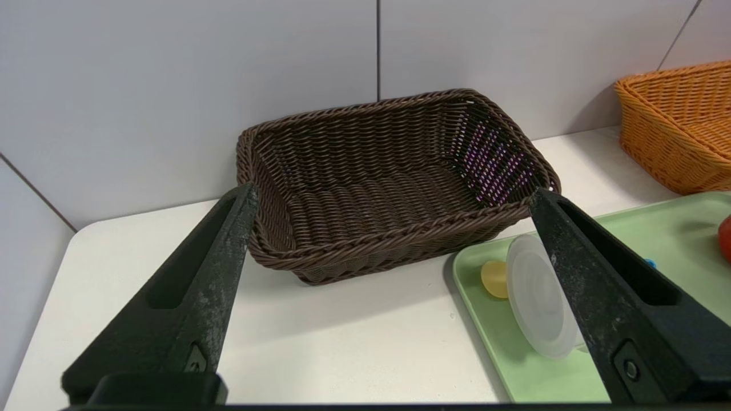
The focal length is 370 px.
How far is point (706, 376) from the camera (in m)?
0.060
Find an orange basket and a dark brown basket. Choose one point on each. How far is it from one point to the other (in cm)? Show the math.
Orange basket: at (676, 100), depth ≈ 52.9 cm
Dark brown basket: at (397, 178), depth ≈ 48.6 cm
Offset in the image plane ≈ 42.6 cm
Depth offset = 52.9 - 48.6 = 4.3 cm
Total distance = √(offset in the image plane² + depth offset²) = √(42.6² + 4.3²) = 42.8 cm
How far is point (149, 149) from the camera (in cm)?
41.5
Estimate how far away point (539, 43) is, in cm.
43.6
